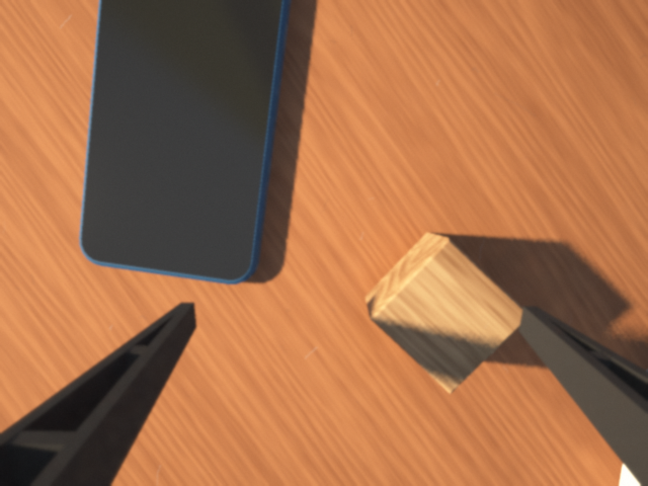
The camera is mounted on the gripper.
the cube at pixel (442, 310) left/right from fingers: Right by 2.8 cm.
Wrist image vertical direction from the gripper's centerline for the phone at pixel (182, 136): Up.
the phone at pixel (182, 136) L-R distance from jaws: Left by 6.5 cm.
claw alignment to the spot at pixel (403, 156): Right by 2.1 cm and up by 4.0 cm.
